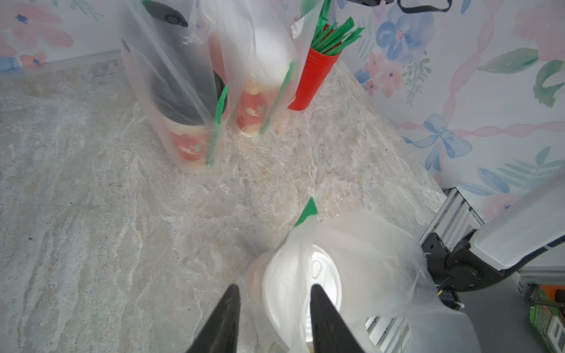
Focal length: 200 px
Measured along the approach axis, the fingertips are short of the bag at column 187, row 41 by 0.124 metres.
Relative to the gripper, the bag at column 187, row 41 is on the left.
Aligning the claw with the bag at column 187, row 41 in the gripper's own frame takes 0.072 metres to the left and 0.109 metres up.
